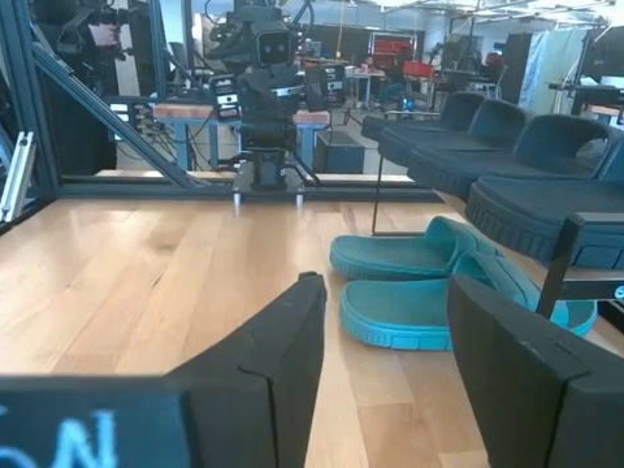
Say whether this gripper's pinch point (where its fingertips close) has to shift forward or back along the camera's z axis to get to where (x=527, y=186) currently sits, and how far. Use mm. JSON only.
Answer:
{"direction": "forward", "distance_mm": 128}

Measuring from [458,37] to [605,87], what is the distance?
1280 millimetres

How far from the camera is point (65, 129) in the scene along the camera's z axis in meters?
0.755

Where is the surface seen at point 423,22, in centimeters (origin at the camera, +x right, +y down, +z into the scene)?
(95.5, -180.9, 350.1)

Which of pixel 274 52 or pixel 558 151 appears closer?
pixel 558 151

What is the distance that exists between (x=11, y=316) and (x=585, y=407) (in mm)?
501

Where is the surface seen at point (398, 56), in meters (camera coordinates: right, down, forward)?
(0.756, -1.543, 3.582)

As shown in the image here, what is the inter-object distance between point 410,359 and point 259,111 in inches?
15.18

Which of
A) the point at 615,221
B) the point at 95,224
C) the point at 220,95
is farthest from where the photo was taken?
the point at 95,224

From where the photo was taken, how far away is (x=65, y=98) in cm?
74.0

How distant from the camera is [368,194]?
2.540 feet

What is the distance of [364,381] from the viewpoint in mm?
341

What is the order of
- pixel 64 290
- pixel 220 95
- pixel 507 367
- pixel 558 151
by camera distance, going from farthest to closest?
pixel 220 95
pixel 64 290
pixel 558 151
pixel 507 367

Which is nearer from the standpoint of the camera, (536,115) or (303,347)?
(303,347)

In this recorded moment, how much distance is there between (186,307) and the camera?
1.457 ft

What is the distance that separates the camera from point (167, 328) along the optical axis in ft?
1.349

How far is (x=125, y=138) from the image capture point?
72.2 cm

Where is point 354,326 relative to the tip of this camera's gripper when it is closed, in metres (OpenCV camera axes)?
(0.019, 0.066, 0.274)

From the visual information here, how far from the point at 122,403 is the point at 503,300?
0.235 ft

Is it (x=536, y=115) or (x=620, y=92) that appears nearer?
(x=536, y=115)

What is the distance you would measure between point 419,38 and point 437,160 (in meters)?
3.725

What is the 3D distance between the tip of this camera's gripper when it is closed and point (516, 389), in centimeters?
4.4

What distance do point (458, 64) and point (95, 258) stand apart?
3682 millimetres

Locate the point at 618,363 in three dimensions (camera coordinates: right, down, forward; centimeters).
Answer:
(4.5, 1.9, 5.7)

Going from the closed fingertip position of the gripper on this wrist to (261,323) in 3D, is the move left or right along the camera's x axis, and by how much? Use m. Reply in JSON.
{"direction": "left", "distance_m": 0.030}

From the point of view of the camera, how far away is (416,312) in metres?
0.389

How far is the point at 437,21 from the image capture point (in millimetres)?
3484
